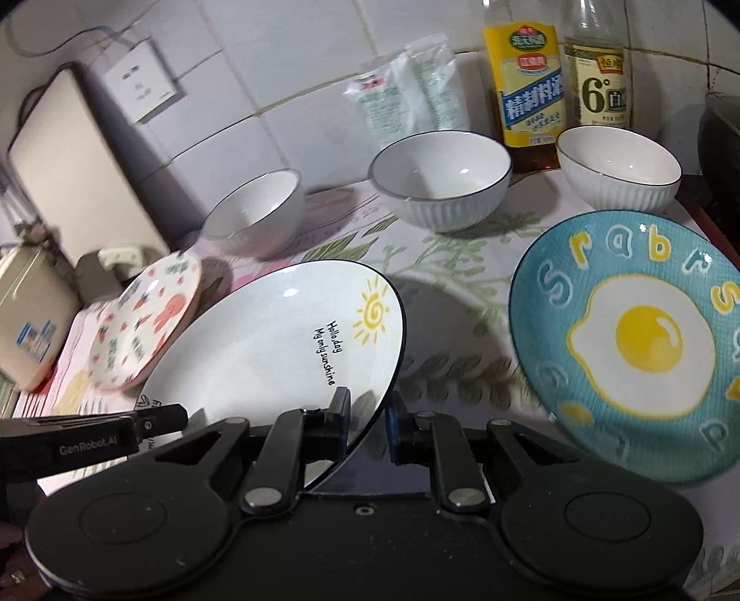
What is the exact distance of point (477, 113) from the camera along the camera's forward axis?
0.312 m

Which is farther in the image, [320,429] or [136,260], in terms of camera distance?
[136,260]

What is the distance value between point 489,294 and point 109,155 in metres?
0.488

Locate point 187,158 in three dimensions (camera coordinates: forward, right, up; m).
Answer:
(0.388, -0.241, 0.221)

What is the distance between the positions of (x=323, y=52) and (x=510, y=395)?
1.206ft

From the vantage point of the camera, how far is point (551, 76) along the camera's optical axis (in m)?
0.228

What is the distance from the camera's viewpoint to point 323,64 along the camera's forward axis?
296 millimetres

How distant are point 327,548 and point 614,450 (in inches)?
6.35

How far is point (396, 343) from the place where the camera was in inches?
5.99

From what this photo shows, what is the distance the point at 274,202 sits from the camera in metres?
0.376

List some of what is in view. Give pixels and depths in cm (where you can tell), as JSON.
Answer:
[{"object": "white packet", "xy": [407, 102], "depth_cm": 29.4}, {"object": "cutting board", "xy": [79, 176]}, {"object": "blue egg plate", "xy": [634, 342], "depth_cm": 17.1}, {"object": "dark pot", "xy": [722, 134]}]

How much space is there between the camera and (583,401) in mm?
162

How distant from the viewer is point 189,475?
59 millimetres

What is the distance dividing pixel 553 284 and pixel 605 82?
23.5cm

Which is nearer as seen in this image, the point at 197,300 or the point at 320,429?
the point at 320,429

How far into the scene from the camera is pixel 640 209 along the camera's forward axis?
0.191 m

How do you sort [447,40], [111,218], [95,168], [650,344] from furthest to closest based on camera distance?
[111,218] → [95,168] → [447,40] → [650,344]

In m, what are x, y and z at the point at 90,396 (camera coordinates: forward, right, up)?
(0.345, -0.364, -0.102)
